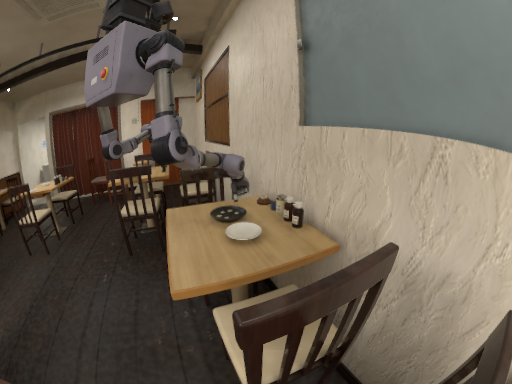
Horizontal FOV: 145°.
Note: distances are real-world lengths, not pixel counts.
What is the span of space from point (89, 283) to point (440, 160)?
223.2 cm

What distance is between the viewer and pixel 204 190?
7.349ft

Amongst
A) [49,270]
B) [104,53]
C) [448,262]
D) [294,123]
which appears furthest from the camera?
[49,270]

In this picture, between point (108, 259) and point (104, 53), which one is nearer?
point (104, 53)

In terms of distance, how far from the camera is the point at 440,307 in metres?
0.32

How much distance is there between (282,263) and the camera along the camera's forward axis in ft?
1.98

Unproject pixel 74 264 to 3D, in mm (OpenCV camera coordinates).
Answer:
(-1841, 735, 1364)

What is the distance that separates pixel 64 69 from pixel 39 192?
224.0cm

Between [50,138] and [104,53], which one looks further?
[50,138]

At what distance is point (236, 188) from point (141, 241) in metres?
1.67

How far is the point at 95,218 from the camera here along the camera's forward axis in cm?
241.7

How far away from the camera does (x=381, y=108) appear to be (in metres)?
0.49

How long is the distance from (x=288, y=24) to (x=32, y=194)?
120.94 inches

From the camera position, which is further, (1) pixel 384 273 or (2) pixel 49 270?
(2) pixel 49 270

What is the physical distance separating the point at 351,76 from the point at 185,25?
2448 mm

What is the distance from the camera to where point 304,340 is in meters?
0.54

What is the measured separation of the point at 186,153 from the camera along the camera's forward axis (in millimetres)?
550

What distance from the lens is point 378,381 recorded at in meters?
0.46

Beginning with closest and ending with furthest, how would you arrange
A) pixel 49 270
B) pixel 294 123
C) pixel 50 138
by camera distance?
pixel 294 123 → pixel 49 270 → pixel 50 138

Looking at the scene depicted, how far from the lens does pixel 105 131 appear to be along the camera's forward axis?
715 mm

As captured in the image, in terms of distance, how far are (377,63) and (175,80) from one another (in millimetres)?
4215

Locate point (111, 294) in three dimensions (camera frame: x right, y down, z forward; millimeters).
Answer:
(-1125, 798, 1146)

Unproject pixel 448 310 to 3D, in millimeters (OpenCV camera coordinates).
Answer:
(514, 316, 292)
